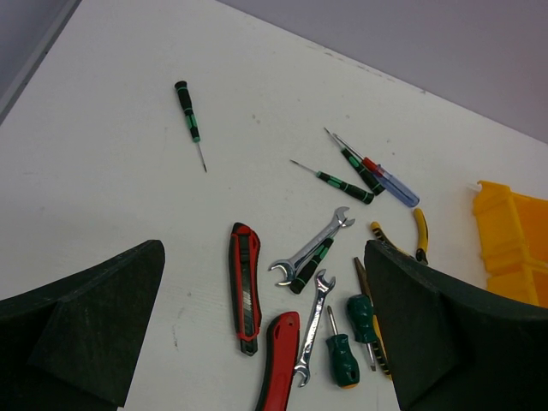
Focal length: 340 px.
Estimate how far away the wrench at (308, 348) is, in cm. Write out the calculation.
Physical size: about 13.4 cm
Opposite edges: (300, 386), (325, 281)
Size in pixels = sqrt((325 - 300)^2 + (386 - 281)^2) = 108 px
Distance = focal length * physical size / size in pixels = 340 * 13.4 / 108 = 42.2 cm
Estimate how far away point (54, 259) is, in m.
0.357
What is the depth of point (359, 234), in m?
0.510
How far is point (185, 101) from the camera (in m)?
0.483
